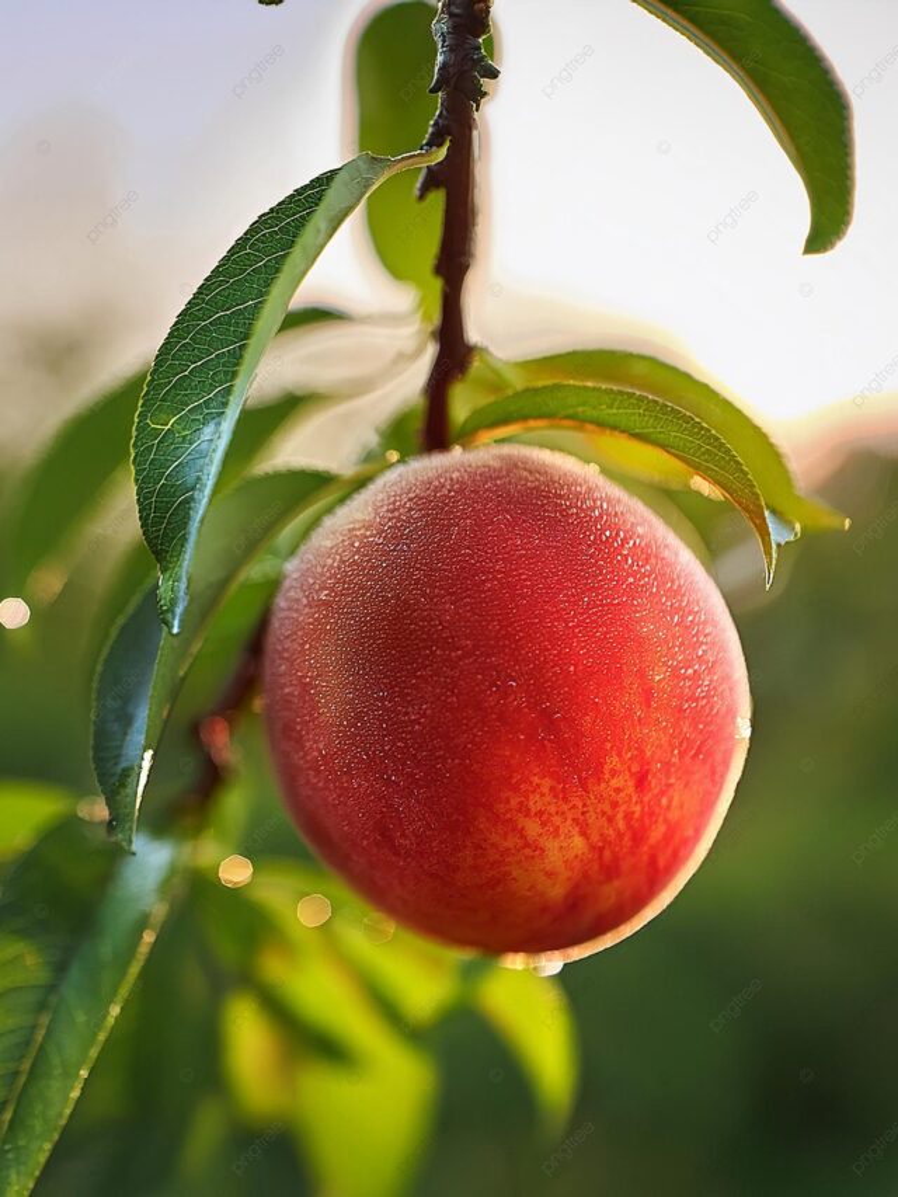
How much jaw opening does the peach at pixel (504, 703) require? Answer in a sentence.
In reality, the peach at pixel (504, 703) is 7.2 cm wide.

